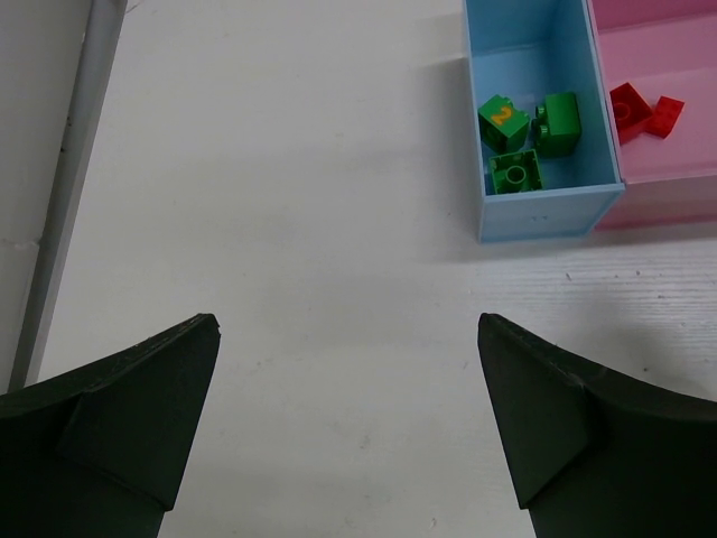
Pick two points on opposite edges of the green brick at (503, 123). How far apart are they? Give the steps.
Real size ≈ 3.0 cm
Edge pixels: (487, 144), (515, 109)
Size in the image = √((515 − 487)² + (144 − 109)²) = 45 px
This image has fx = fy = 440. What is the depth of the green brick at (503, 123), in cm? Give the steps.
Depth = focal length × real size / size in the image = 440 × 3.0 / 45 = 29.3 cm
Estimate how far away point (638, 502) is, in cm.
6.5
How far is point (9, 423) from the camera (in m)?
0.065
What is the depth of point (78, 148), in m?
0.516
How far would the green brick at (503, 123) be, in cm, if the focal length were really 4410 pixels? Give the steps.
Depth = focal length × real size / size in the image = 4410 × 3.0 / 45 = 294.0 cm
